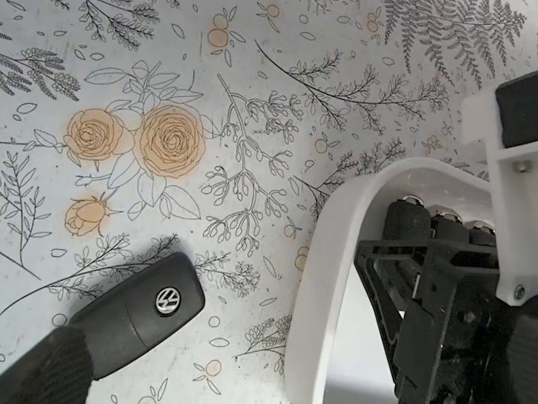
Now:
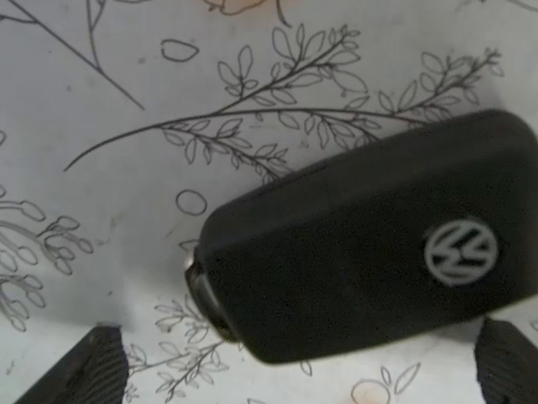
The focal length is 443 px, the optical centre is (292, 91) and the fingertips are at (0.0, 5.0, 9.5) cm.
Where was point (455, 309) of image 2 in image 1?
[170, 325]
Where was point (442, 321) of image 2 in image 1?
[166, 332]
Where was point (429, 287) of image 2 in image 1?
[159, 317]
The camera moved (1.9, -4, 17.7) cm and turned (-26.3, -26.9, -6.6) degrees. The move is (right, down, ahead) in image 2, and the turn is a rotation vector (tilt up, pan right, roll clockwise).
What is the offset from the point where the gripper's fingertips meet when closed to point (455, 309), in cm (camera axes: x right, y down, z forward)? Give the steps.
Same point in image 1: (170, 325)
Lens distortion: small, but non-square pixels can throw off triangulation
Depth by eye ≈ 7.8 cm
Right of the camera ≈ 2.9 cm
Down from the camera ≈ 3.6 cm
Offset = (right, down, depth) − fingertips = (2.9, 3.6, 7.8) − (0.0, 5.0, 9.5) = (2.9, -1.4, -1.7) cm
Between the fingers? no
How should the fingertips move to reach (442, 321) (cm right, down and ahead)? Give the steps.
Same point in image 1: (166, 332)
Lens distortion: small, but non-square pixels can throw off triangulation
Depth by eye ≈ 8.0 cm
Right of the camera ≈ 2.7 cm
Down from the camera ≈ 3.9 cm
Offset = (right, down, depth) − fingertips = (2.7, 3.9, 8.0) − (0.0, 5.0, 9.5) = (2.7, -1.1, -1.5) cm
Between the fingers? maybe
